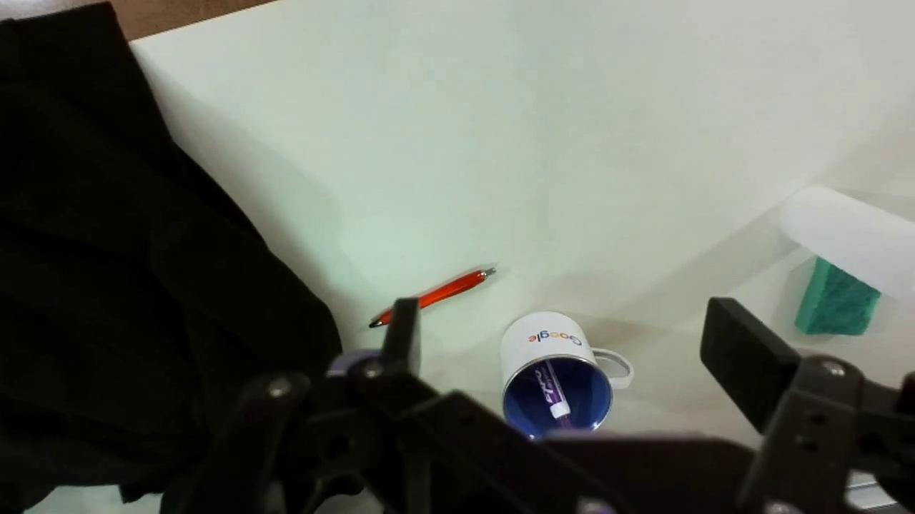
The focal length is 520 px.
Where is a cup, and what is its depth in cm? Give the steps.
Location: (532, 349)
Edges: (501, 341), (604, 419)
Size in the image = √((604 - 501)² + (419 - 341)²) = 129 px
Physical size ≈ 11.8 cm
Depth = focal length · physical size / size in the image = 520 · 11.8 / 129 = 47.6 cm
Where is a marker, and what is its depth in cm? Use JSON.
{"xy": [554, 390], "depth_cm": 49.3}
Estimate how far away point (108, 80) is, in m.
0.419
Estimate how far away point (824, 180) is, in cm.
47.6
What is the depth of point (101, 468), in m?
0.511
